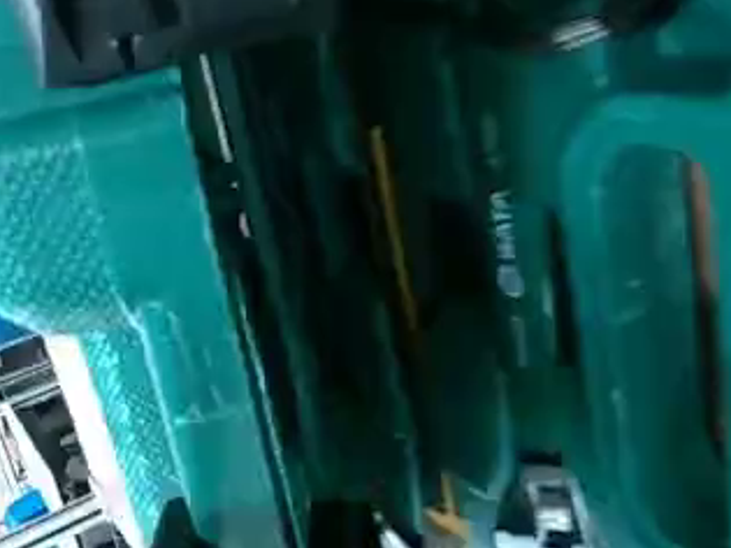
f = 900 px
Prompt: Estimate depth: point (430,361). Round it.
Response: I'd say 32 cm.

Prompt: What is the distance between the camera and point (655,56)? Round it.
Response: About 19 cm.

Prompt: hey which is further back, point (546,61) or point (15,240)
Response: Point (546,61).

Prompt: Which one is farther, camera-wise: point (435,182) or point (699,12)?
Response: Point (435,182) is more distant.

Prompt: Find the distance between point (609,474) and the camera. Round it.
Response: Somewhere near 25 cm.

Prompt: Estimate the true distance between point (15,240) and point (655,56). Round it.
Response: Around 14 cm, point to point.

